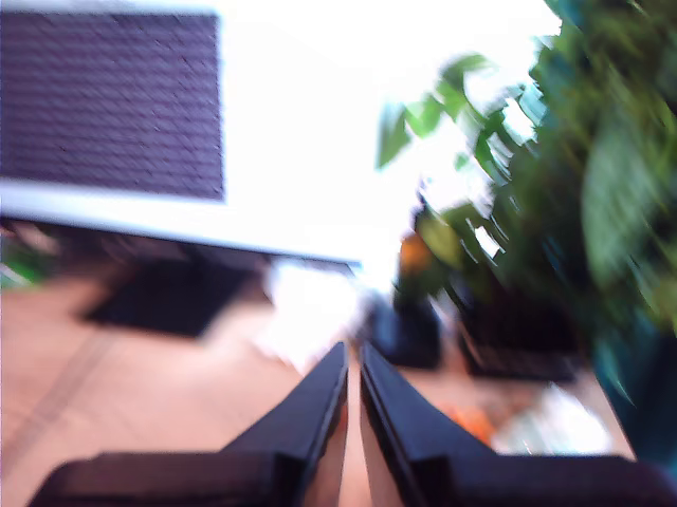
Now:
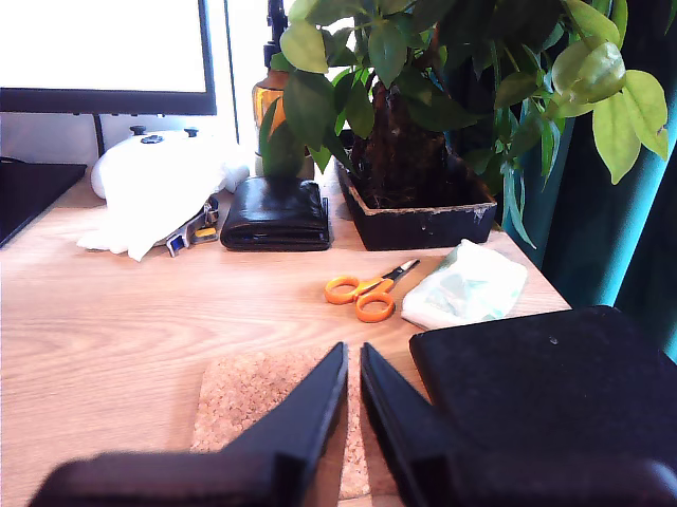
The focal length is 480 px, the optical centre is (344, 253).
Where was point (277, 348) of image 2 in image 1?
hidden
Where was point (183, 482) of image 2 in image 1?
on the gripper
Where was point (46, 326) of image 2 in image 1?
[236, 420]
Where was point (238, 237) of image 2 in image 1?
hidden
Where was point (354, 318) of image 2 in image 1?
hidden
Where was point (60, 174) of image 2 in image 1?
[239, 273]
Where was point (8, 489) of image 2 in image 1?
out of view
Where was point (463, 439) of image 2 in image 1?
on the gripper
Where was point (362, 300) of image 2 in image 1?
hidden
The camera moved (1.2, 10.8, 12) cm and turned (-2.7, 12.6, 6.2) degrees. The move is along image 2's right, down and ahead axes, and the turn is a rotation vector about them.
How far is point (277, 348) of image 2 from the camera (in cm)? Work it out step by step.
Match in image 1: hidden, so can't triangulate
Depth by eye ≈ 31.2 cm
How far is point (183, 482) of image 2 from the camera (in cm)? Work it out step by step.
Match in image 1: it moves with the camera, so can't triangulate
Depth by eye ≈ 5.3 cm
